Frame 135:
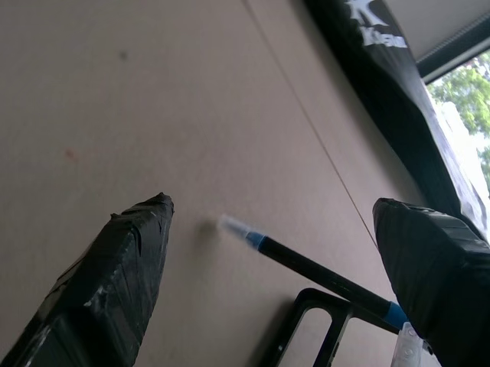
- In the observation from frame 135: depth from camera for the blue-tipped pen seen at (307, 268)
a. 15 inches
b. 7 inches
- b. 7 inches
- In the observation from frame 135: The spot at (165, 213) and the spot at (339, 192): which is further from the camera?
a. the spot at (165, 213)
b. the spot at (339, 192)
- b. the spot at (339, 192)
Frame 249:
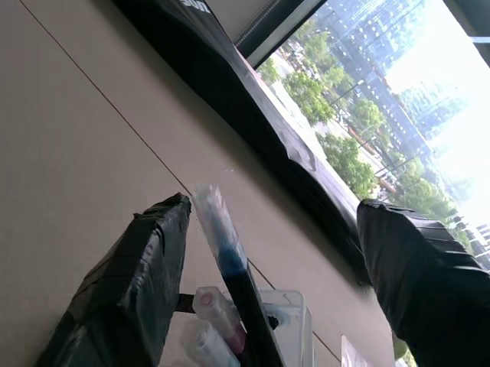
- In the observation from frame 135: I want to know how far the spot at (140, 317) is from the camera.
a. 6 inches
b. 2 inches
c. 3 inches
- c. 3 inches
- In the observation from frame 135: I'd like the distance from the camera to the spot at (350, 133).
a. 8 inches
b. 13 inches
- b. 13 inches
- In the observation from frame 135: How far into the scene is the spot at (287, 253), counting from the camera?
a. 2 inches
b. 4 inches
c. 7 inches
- c. 7 inches
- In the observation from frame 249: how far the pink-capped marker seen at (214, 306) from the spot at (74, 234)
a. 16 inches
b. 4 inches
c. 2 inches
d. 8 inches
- b. 4 inches
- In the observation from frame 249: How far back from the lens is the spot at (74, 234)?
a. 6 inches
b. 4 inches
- a. 6 inches
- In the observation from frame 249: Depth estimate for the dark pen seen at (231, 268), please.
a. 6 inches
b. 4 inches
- b. 4 inches
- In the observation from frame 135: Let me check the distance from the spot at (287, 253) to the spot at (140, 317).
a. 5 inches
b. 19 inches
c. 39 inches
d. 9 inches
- a. 5 inches
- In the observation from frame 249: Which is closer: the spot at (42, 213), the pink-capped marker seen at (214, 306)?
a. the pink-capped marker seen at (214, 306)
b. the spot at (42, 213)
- a. the pink-capped marker seen at (214, 306)
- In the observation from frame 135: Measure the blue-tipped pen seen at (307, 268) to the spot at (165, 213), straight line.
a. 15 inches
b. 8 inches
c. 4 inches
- c. 4 inches
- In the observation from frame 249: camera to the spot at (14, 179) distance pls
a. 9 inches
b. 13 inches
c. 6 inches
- c. 6 inches
